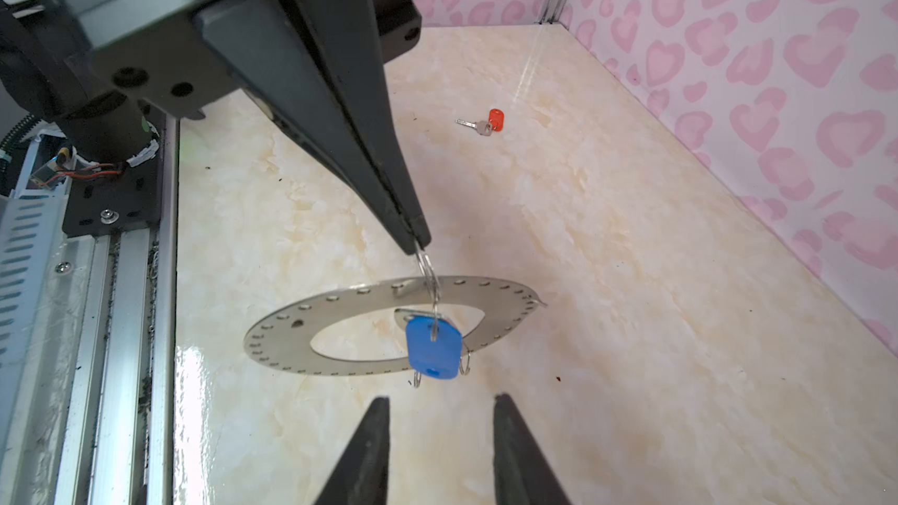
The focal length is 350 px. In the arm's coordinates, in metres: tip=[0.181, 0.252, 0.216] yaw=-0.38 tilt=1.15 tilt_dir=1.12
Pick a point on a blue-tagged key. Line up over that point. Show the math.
Blue-tagged key: pixel (433, 347)
Going straight down, the gripper lands at: (392, 477)
Gap right in the picture ≈ 0.005 m
Gap up in the picture ≈ 0.029 m
Picture right, in the arm's axes = (cos(yaw), sin(yaw)) = (cos(-0.38), sin(-0.38)) = (0.929, -0.371)
Picture up, in the arm's axes = (-sin(yaw), cos(yaw)) = (0.371, 0.929)
Move = gap right × picture right + gap up × picture up = 0.005 × (0.929, -0.371) + 0.029 × (0.371, 0.929) = (0.015, 0.025) m
New position = tip + move = (0.181, 0.252) + (0.015, 0.025) = (0.196, 0.277) m
Length of the move = √(0.015² + 0.025²) = 0.029 m
Lined up to begin with (within 0.02 m)? 0.029 ≥ 0.02, so no
